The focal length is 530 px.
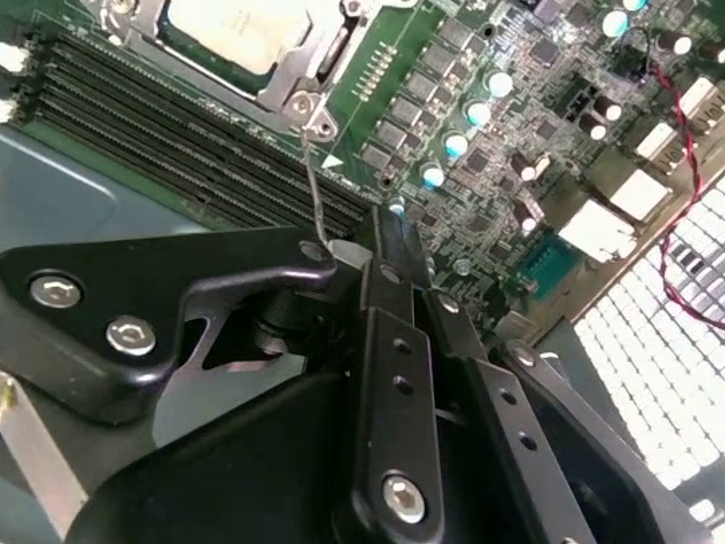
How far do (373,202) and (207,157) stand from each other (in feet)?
0.225

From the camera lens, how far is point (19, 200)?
18.0 centimetres

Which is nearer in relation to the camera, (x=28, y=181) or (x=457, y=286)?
(x=28, y=181)

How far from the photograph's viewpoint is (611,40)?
189 mm

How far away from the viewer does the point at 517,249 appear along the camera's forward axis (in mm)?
231

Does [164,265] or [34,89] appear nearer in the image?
[164,265]

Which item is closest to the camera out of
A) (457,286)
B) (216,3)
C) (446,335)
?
(446,335)

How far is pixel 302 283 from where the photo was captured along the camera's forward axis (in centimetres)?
10.5

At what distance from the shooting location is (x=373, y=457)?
6.6cm

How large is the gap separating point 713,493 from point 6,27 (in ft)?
0.821

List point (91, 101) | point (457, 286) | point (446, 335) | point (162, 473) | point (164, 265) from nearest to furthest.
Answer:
point (162, 473) < point (164, 265) < point (446, 335) < point (91, 101) < point (457, 286)

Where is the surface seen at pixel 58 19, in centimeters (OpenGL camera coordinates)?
(-10.8, 9.0, -18.4)

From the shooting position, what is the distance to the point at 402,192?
0.218m

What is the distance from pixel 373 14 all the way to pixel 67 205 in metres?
0.129

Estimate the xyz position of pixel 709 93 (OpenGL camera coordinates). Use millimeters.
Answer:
(118, 61, -183)

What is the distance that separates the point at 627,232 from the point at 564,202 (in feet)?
0.081

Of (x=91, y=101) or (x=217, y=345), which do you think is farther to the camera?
(x=91, y=101)

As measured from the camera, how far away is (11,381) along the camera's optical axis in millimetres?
69

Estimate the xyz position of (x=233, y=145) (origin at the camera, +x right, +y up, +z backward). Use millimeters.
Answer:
(-50, 49, -206)

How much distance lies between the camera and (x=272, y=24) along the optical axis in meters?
0.179

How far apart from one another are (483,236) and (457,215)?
0.015 metres

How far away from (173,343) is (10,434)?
27 millimetres

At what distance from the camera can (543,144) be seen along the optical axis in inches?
8.17
